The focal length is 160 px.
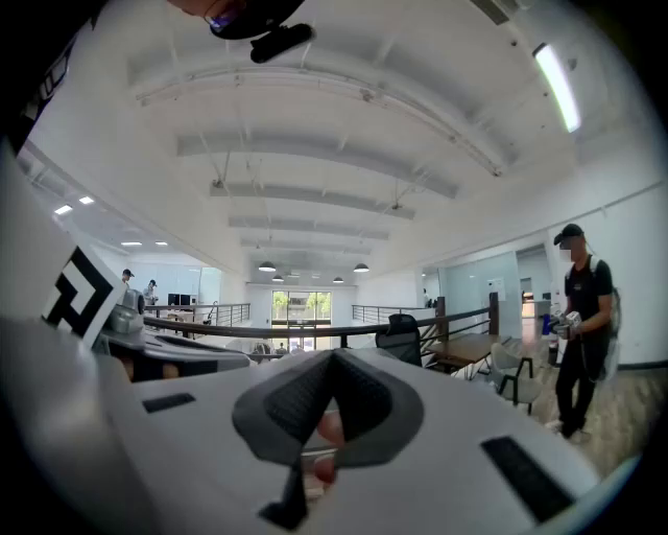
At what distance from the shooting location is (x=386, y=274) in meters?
5.603

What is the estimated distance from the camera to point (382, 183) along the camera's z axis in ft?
10.214

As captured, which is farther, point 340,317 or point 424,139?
point 340,317

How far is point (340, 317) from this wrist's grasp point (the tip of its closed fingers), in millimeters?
6875

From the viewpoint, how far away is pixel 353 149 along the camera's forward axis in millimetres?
2247

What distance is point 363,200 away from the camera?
3.828 m

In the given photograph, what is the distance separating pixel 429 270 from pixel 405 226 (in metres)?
1.709

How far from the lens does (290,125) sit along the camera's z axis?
1.767m

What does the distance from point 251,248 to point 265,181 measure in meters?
3.474

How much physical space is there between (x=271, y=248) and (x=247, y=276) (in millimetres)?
1751

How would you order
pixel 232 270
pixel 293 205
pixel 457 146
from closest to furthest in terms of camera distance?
pixel 457 146 < pixel 293 205 < pixel 232 270

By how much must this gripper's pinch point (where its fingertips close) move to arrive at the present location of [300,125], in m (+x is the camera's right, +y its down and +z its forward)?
(-0.504, -2.124, 1.677)

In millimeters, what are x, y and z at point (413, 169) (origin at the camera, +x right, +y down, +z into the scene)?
(1511, -1919, 2561)

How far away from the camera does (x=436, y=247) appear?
3.605m

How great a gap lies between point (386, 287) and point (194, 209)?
633.2cm

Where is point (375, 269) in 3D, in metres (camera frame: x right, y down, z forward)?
(1.605, -0.005, 6.238)

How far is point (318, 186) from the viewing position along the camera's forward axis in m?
3.311

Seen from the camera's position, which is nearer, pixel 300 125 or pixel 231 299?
pixel 300 125

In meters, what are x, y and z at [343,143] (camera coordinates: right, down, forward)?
(0.131, -1.952, 2.068)

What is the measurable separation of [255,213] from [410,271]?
5.038 m

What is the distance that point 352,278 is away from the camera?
6959mm

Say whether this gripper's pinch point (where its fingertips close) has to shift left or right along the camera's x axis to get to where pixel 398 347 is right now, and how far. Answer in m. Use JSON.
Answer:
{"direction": "right", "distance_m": 0.529}

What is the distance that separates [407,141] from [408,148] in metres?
0.163

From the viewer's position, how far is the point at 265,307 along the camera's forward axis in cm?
648.3

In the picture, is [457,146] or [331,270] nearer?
[457,146]

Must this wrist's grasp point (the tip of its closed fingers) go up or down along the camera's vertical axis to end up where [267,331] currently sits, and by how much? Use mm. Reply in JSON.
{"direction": "down", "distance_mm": 451}

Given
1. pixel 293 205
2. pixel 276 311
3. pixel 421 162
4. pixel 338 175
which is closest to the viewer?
pixel 421 162
